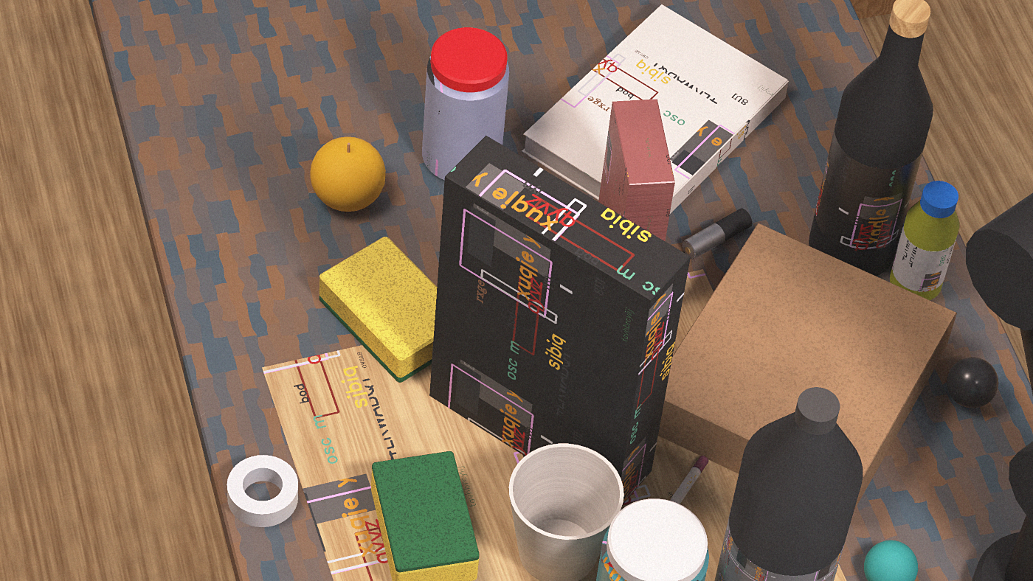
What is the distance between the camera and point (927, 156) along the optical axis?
3421mm

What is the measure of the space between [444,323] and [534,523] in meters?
0.176

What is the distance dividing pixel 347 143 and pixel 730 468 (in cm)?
43.1

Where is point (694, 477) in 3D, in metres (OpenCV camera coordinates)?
(0.145, 0.152, 2.321)

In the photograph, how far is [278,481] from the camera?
229.3cm

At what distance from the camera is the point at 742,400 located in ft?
7.601

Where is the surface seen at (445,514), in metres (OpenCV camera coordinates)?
(-0.056, 0.177, 2.249)

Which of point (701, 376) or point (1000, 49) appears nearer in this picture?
point (701, 376)

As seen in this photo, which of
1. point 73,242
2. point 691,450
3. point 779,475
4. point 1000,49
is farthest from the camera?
point 1000,49

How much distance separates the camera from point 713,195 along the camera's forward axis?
8.258ft

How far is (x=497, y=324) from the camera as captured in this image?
2.227m

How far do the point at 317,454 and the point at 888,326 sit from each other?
1.595 feet

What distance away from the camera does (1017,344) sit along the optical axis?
10.679 feet

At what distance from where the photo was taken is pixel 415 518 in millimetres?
2245

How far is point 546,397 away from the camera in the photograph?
88.70 inches

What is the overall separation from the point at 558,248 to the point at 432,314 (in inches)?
11.28

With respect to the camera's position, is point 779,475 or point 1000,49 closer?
point 779,475
